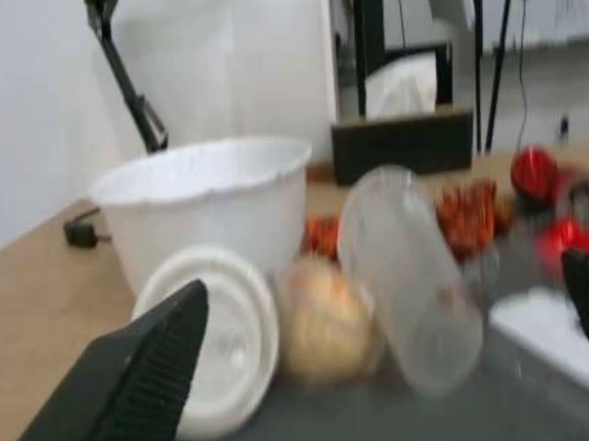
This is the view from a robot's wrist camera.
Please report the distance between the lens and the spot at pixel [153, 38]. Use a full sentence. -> The camera sees the spot at pixel [153, 38] at a depth of 80.1 centimetres.
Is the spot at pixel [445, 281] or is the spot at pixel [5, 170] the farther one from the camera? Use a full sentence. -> Of the spot at pixel [445, 281] and the spot at pixel [5, 170], the one with the larger depth is the spot at pixel [5, 170].
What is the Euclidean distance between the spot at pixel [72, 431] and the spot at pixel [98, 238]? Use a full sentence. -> Measured point to point, the spot at pixel [72, 431] and the spot at pixel [98, 238] are 63.0 centimetres apart.
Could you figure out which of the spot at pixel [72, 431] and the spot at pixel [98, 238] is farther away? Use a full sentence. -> Of the spot at pixel [72, 431] and the spot at pixel [98, 238], the camera is farther from the spot at pixel [98, 238].
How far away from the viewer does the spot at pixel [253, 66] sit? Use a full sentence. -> The distance from the camera to the spot at pixel [253, 66] is 77.4 centimetres.
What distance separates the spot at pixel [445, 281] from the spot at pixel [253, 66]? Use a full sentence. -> The Euclidean distance from the spot at pixel [445, 281] to the spot at pixel [253, 66] measures 57.1 centimetres.
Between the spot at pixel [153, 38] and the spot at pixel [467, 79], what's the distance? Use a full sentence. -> The actual distance between the spot at pixel [153, 38] and the spot at pixel [467, 79] is close to 231.9 centimetres.
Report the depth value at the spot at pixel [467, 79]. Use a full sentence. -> From the look of it, the spot at pixel [467, 79] is 267.6 centimetres from the camera.
